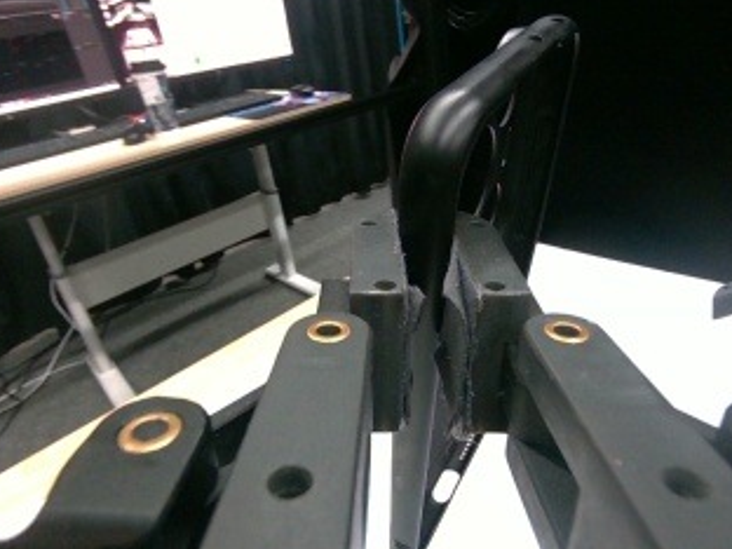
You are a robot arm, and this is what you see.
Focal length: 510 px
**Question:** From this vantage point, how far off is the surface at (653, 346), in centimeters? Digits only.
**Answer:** 46.6

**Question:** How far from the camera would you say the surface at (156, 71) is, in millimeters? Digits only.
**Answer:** 1266

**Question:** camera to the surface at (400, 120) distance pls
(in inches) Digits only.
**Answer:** 60.3

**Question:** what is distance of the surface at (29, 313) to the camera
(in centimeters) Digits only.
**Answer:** 195.9

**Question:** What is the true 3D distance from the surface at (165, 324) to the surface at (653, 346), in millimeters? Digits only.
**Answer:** 1833

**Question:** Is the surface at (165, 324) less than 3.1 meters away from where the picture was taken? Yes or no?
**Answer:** yes

